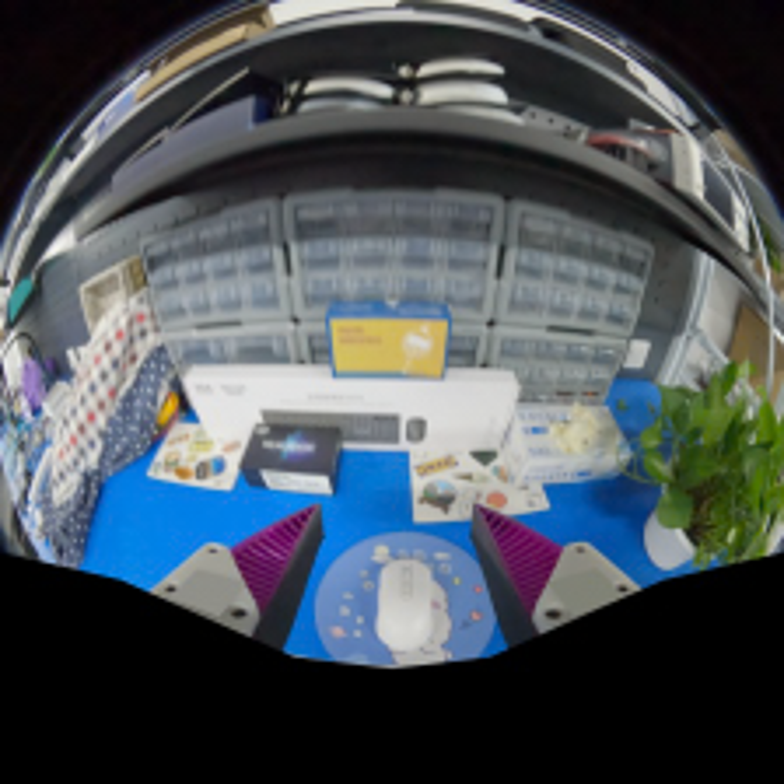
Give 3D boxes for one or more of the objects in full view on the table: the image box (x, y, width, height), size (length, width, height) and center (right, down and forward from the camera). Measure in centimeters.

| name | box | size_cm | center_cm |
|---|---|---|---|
| black box | [242, 424, 101, 70] | [14.6, 8.9, 5.5] | [-14.7, 10.7, 44.0] |

